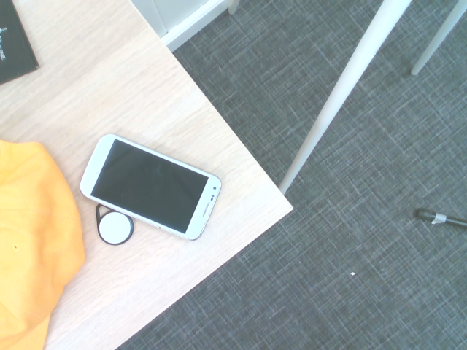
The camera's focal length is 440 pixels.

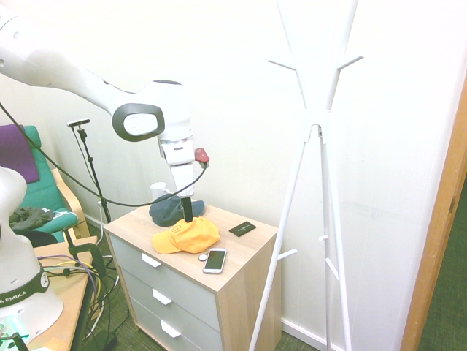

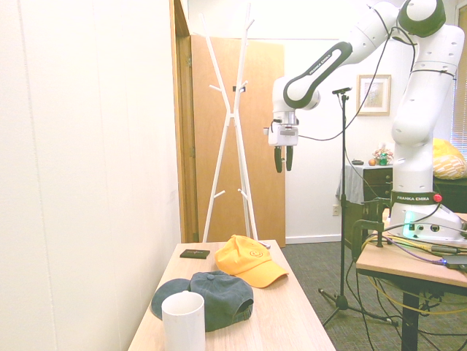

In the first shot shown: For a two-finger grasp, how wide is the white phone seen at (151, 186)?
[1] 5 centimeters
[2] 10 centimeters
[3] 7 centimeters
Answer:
3
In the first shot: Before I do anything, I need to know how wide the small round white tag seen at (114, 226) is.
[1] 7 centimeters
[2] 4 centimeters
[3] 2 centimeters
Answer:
2
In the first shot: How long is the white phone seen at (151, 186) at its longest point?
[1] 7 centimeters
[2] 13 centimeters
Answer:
2
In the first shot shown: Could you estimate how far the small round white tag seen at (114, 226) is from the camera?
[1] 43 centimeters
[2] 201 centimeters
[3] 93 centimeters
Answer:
1
